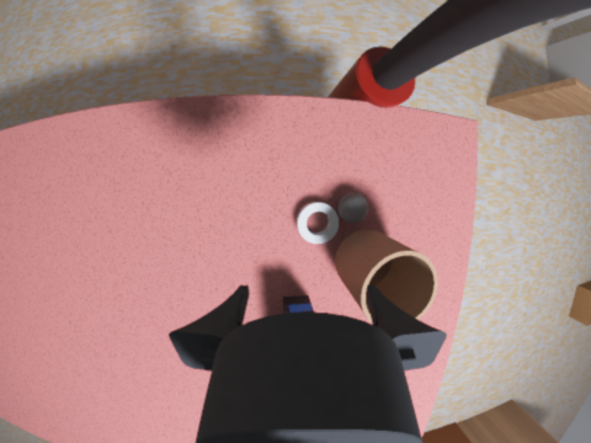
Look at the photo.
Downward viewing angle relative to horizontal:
79°
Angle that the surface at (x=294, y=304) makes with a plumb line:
0°
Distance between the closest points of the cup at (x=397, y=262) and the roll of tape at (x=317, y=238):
2 cm
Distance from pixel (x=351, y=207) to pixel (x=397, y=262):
11 cm
